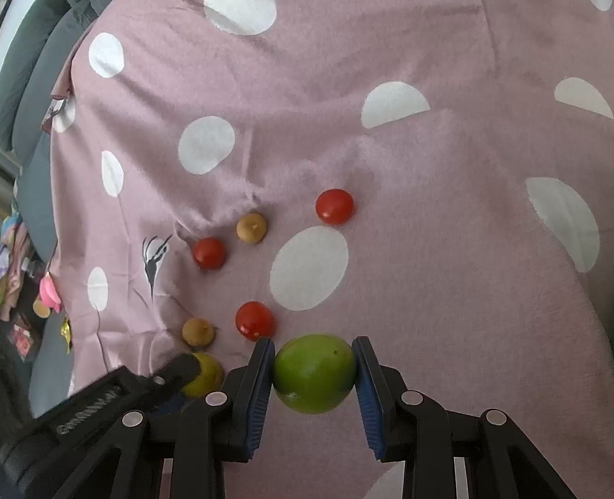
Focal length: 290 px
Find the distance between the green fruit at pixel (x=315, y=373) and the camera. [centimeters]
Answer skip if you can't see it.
9.3 centimeters
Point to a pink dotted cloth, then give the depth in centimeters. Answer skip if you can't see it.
(x=408, y=185), 20.0 centimeters
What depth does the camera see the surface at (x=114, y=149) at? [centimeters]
29.3 centimeters
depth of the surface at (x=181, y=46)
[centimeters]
22.2 centimeters
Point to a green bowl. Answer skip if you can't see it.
skip
